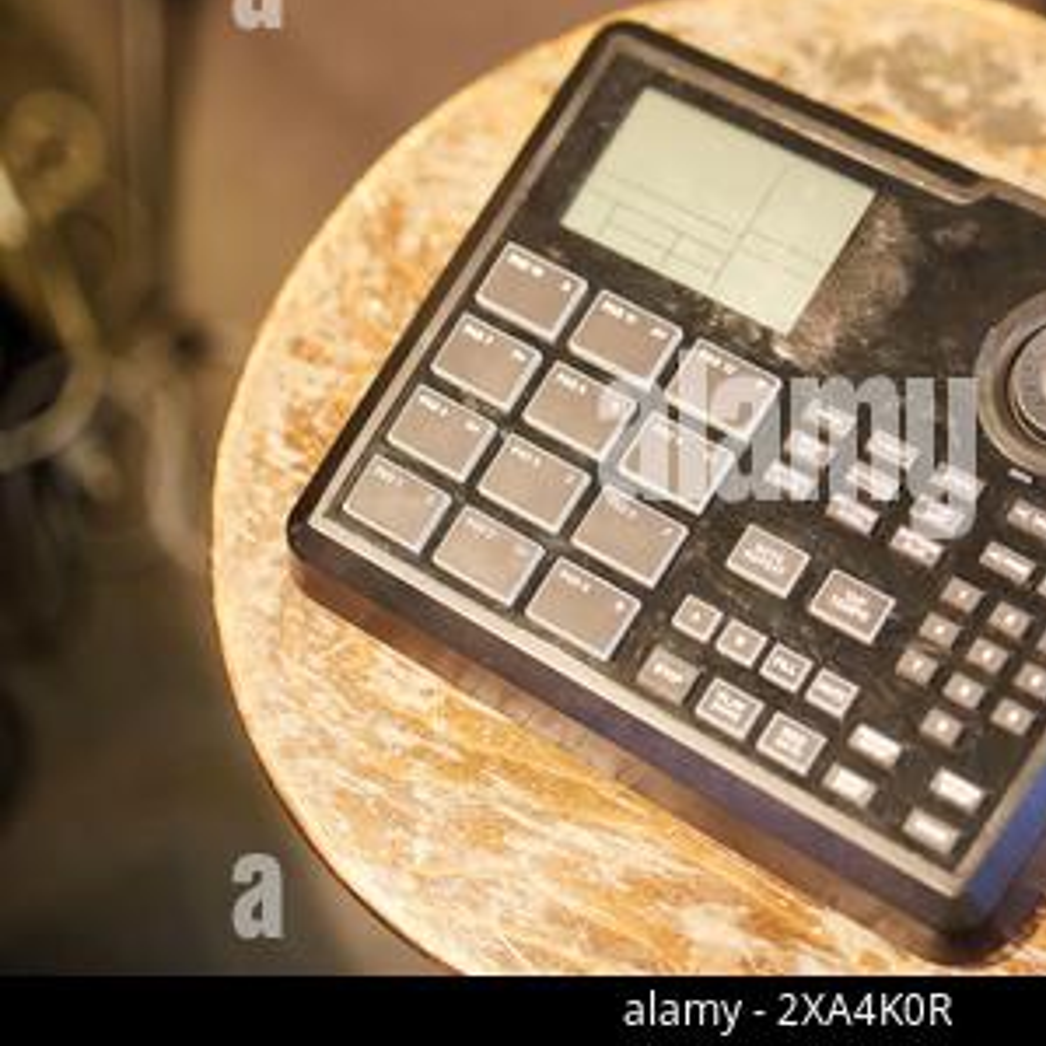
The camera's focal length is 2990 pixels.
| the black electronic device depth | 86 cm. |
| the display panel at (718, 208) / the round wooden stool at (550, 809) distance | 19 cm. |
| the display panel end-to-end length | 8 cm. |
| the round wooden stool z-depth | 89 cm. |
